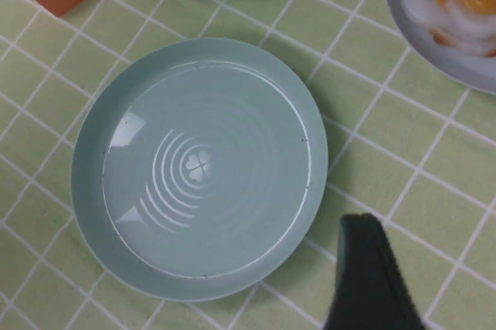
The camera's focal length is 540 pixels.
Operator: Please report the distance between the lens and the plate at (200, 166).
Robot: roughly 39.5 cm
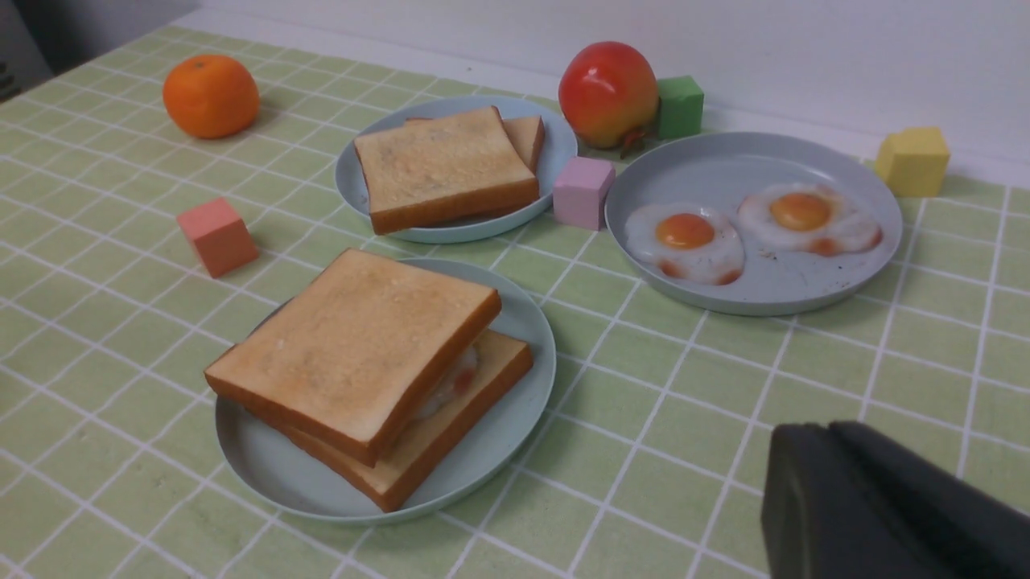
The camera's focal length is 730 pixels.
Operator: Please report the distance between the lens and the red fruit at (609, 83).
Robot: roughly 53.1 cm
